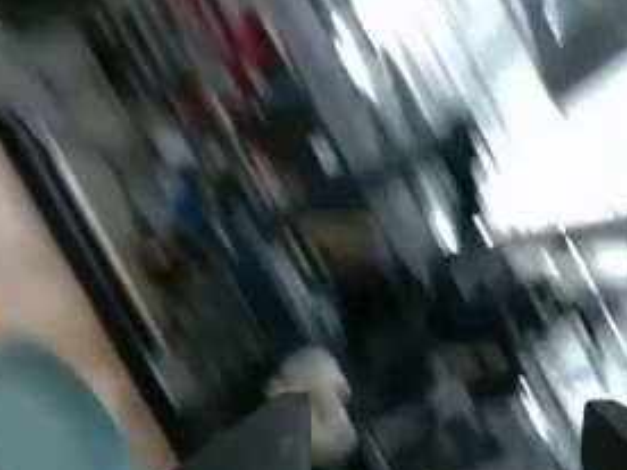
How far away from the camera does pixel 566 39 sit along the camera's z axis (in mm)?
3379

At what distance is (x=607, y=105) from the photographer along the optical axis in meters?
3.313

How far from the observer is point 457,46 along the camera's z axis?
357.0 centimetres

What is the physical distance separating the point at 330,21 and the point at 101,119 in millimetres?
1228

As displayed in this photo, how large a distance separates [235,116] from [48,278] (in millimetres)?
3142

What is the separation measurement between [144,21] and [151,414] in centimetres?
339.3

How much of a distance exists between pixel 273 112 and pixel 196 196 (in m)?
0.560

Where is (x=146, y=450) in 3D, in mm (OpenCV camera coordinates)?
(-145, 191, 651)

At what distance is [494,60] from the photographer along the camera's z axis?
11.555ft

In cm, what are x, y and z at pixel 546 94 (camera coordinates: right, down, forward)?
(110.3, -66.1, 343.5)

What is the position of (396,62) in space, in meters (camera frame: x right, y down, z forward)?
(0.413, -0.829, 3.624)

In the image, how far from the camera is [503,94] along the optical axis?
3.497m

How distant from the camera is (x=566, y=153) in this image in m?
3.389

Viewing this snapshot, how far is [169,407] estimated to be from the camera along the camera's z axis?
2.360 feet

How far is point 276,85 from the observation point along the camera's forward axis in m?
3.712

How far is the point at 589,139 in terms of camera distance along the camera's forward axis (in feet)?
11.011
